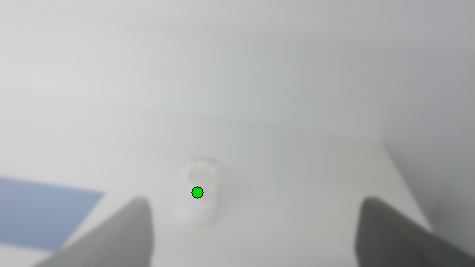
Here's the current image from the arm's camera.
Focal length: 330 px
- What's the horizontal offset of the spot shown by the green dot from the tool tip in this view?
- left 2.0 inches
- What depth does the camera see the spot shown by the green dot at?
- 14.7 inches
